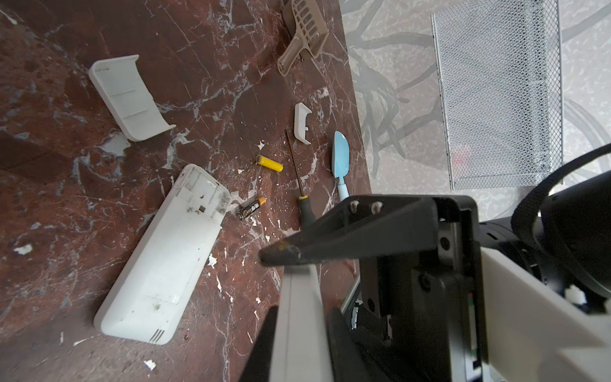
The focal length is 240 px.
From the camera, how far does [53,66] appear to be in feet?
0.51

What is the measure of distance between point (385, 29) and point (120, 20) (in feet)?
1.97

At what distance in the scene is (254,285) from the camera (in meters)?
0.29

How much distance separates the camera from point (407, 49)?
59.6cm

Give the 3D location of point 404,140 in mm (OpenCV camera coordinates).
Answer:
(269, -130, 661)

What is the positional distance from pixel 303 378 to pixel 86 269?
0.582 feet

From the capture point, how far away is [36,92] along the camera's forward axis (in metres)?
0.15

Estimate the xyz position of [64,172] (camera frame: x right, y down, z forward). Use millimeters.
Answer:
(-154, -11, 157)

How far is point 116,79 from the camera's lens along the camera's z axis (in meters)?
0.18

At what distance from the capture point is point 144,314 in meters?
0.18

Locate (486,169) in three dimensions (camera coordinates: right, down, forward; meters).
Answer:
(0.403, -0.045, 0.541)

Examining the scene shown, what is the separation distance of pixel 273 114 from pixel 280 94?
0.04 meters

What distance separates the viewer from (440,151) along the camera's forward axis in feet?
2.05

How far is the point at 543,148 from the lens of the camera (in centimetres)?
48.5

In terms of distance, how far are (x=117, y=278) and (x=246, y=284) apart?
0.13 meters

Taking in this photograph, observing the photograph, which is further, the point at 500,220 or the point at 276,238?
the point at 276,238

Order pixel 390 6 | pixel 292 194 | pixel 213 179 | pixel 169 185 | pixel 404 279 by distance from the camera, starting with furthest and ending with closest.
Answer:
pixel 390 6
pixel 292 194
pixel 213 179
pixel 169 185
pixel 404 279

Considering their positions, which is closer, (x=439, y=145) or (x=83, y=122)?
(x=83, y=122)

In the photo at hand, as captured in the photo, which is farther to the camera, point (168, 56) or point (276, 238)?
point (276, 238)

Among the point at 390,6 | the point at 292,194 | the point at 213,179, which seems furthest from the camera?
the point at 390,6

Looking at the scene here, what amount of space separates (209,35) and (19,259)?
9.17 inches

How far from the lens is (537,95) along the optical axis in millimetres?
471
